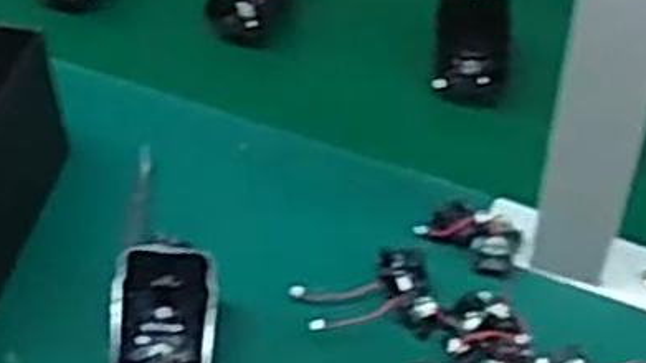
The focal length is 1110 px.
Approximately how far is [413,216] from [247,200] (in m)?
0.091

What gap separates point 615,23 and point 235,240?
23.4 centimetres

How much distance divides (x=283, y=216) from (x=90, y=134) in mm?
122

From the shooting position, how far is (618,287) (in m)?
0.557

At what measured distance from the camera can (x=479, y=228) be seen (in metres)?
0.562

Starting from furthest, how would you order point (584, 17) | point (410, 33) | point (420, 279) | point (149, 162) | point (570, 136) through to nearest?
point (410, 33) → point (149, 162) → point (420, 279) → point (570, 136) → point (584, 17)

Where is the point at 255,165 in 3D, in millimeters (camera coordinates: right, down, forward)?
(-38, -9, 624)

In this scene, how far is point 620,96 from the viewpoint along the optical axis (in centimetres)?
48.4

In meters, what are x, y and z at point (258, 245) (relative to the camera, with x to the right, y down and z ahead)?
(-0.034, 0.033, 0.583)

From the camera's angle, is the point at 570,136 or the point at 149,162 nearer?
the point at 570,136

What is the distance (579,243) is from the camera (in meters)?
0.540

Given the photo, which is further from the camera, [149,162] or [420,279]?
[149,162]

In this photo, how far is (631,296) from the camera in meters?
0.553

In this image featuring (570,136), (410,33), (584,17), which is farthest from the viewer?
(410,33)

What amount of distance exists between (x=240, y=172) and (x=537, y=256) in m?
0.171

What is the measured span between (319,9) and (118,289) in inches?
10.18

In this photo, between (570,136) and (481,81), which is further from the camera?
(481,81)

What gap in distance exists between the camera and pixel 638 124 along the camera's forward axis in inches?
19.72

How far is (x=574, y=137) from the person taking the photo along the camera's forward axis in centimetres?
49.8

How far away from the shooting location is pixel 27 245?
22.85 inches

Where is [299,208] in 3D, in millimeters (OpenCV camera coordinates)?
(-12, 15, 604)

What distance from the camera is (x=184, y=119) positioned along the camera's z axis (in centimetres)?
64.5

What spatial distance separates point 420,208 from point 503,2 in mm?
145
